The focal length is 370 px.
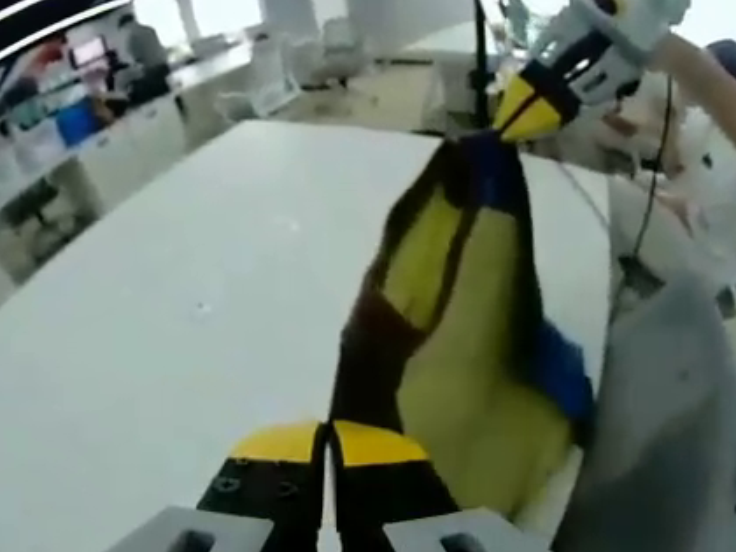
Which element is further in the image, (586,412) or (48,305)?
(48,305)

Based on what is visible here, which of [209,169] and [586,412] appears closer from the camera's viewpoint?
[586,412]

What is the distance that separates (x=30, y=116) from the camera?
315.5 centimetres

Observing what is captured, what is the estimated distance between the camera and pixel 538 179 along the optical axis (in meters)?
0.752

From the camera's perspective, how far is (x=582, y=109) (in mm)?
216

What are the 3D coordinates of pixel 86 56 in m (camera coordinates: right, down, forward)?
(-3.510, -2.833, 3.111)

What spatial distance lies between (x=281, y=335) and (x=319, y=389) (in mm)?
109

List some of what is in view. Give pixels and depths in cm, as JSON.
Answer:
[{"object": "long white table", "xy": [134, 361], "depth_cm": 49.2}]

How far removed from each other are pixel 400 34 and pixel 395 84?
1.115 metres

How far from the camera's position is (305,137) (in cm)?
103.5

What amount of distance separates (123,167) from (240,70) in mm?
1426

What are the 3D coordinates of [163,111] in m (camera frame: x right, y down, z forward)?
(-1.330, -1.101, 2.025)

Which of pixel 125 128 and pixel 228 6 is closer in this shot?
pixel 125 128

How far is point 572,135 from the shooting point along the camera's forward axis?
5.658 ft

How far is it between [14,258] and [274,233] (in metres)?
2.908

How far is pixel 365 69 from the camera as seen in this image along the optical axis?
328.8 centimetres

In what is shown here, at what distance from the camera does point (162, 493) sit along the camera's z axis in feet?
1.125

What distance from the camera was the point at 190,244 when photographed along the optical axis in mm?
704
